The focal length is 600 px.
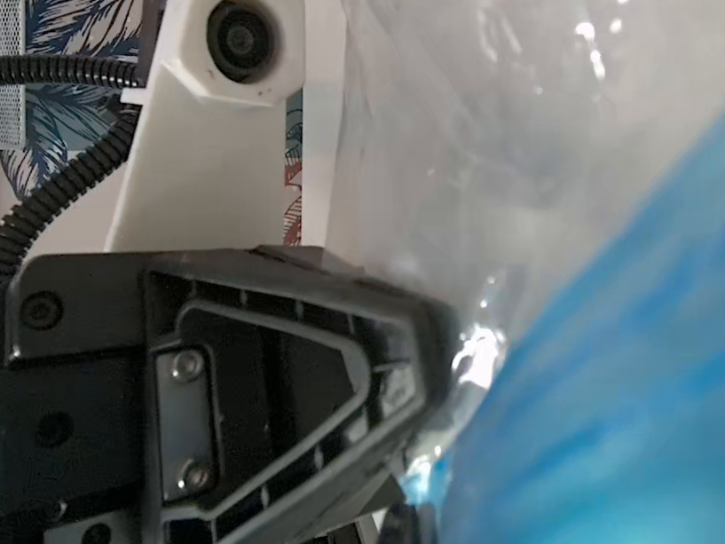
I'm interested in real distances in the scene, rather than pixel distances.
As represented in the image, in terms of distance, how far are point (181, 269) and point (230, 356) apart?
0.022 m

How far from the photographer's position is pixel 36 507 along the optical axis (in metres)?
0.146

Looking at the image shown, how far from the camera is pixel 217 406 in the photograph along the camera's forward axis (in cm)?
14.3

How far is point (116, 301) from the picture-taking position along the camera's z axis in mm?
150

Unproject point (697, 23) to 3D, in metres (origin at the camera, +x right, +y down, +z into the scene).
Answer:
(0.039, -0.027, 0.062)

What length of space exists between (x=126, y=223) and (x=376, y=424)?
89 millimetres

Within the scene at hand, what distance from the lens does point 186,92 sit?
6.07 inches

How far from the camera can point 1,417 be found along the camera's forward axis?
0.144m

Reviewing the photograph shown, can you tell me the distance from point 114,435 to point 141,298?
0.029 m

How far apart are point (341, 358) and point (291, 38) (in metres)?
0.081

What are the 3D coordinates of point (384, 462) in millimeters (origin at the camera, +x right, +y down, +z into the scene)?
(5, 32, 116)

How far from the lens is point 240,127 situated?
161mm

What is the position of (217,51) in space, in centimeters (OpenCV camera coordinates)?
(-3.6, -5.3, 15.4)

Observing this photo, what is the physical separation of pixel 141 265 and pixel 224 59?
52 mm

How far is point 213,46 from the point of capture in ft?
0.500

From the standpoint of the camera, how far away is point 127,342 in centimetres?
15.0

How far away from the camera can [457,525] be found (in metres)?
0.096
